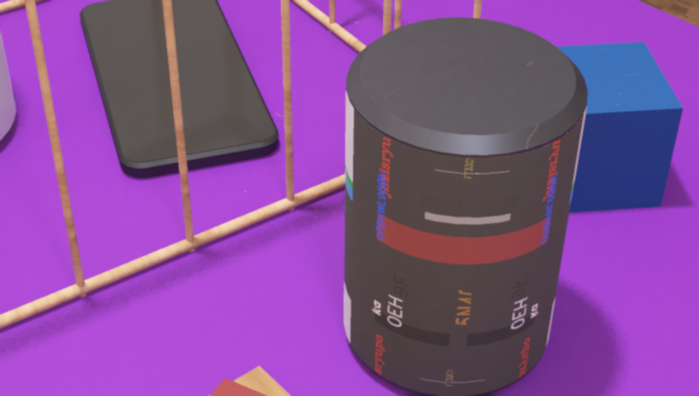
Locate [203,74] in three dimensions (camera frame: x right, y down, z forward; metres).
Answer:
(-0.067, -0.057, 0.545)

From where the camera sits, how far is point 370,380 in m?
0.410

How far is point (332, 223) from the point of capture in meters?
0.476

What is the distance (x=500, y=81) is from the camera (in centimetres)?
35.7

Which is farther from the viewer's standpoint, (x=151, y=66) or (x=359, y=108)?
(x=151, y=66)

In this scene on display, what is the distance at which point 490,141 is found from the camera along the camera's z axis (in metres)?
0.335

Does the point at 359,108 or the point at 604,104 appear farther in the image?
the point at 604,104

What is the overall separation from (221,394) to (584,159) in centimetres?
19.7

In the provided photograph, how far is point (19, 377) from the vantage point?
16.11 inches

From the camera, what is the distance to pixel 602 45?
49.0cm

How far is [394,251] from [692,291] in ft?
0.466

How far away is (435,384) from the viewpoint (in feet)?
1.296

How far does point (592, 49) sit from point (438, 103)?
162mm

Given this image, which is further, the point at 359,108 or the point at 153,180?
the point at 153,180

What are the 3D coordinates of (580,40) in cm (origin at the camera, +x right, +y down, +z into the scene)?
(11.5, -7.8, 58.7)

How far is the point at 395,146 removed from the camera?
0.342 m

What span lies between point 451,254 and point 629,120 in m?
0.133

